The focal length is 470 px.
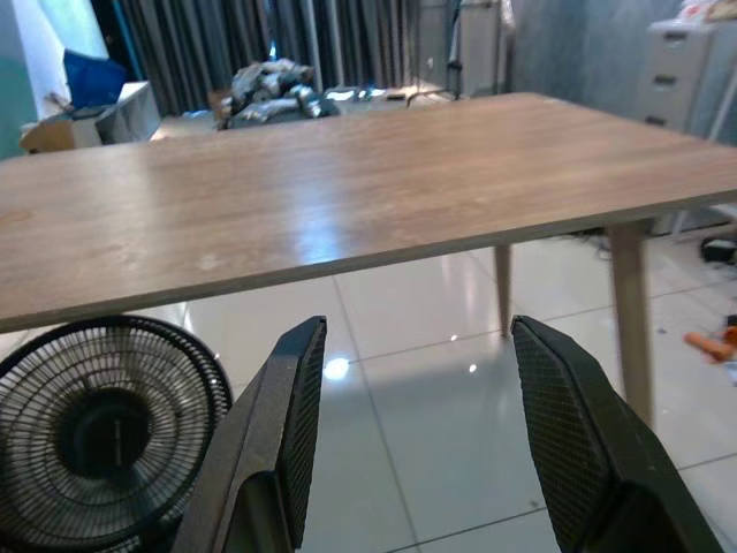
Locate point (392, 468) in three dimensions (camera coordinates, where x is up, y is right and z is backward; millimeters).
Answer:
(-420, 48, -987)

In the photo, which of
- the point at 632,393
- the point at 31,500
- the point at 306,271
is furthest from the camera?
the point at 632,393

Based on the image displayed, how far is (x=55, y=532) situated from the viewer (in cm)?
53.8

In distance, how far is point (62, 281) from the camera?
0.420 meters

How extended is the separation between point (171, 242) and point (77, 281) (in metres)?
0.091

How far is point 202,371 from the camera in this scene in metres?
0.624

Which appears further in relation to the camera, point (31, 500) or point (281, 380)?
point (31, 500)

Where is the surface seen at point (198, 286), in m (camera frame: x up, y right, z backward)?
(-0.013, -0.146, -0.396)

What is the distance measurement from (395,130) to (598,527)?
0.813m

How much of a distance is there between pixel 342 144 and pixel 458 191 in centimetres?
31.0

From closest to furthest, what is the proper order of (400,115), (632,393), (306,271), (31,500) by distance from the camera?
(306,271), (31,500), (632,393), (400,115)

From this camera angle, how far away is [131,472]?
0.561 meters

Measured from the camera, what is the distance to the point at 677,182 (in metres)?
0.506

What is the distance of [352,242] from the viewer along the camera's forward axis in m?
0.441

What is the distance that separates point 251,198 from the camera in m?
0.562

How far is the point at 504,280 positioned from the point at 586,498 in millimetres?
1165

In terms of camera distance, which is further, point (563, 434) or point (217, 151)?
point (217, 151)

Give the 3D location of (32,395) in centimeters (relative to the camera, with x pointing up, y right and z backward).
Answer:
(-14.6, -39.3, -53.9)

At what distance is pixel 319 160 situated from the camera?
0.690 m

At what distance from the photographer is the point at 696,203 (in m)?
0.477

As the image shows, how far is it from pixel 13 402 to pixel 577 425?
0.644m

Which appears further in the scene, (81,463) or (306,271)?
(81,463)
